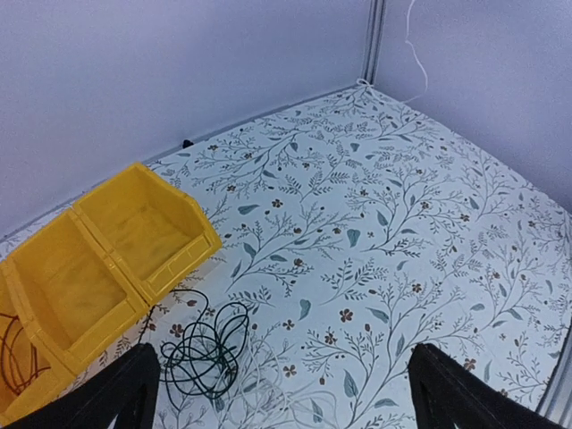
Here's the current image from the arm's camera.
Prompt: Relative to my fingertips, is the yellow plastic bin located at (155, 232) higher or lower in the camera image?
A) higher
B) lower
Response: A)

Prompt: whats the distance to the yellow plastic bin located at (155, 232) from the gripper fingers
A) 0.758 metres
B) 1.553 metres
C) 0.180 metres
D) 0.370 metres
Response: D)

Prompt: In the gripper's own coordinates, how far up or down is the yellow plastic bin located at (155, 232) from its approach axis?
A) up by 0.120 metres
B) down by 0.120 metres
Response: B)

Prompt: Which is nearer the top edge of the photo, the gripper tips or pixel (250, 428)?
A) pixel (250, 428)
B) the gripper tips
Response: B)

